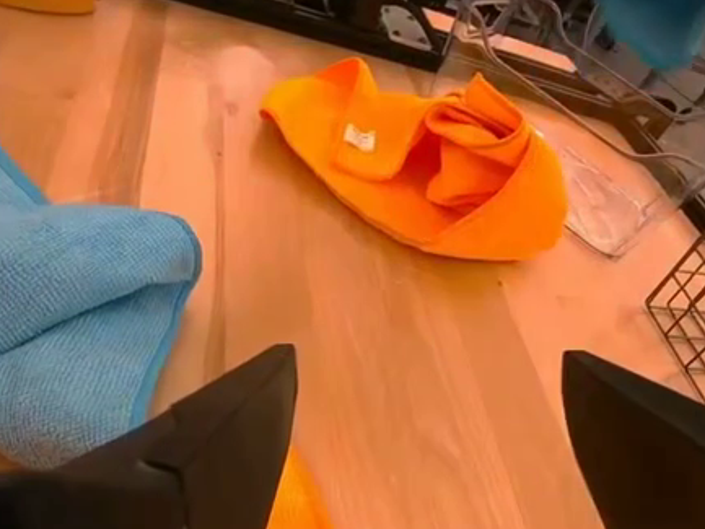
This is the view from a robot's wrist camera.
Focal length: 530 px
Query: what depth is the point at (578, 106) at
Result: 63.5 centimeters
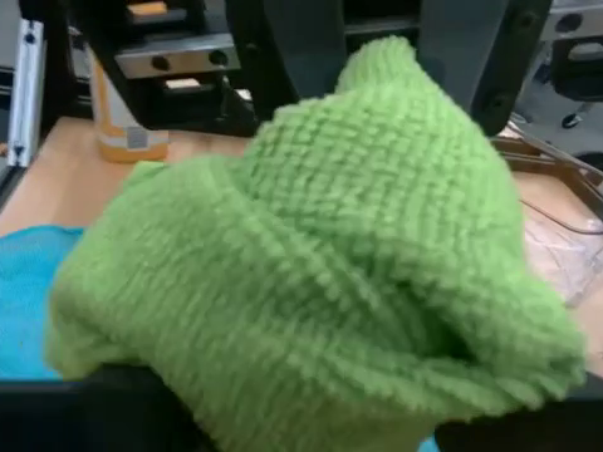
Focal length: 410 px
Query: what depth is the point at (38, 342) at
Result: 23.0 centimeters
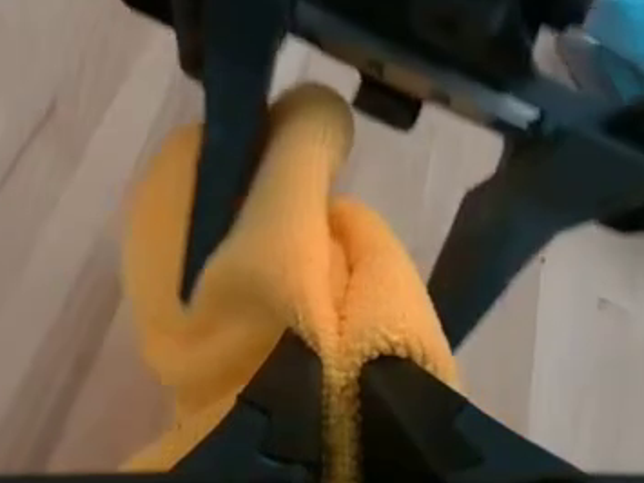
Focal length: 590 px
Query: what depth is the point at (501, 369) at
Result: 34.4 centimeters
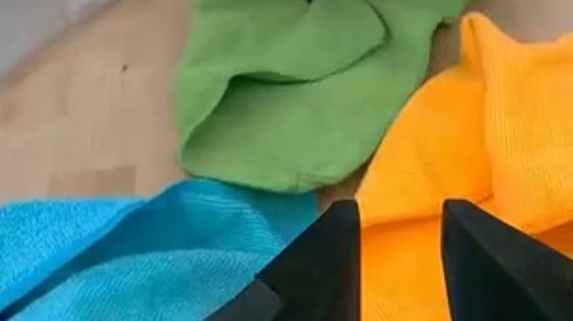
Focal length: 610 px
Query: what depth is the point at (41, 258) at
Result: 26.5 centimeters
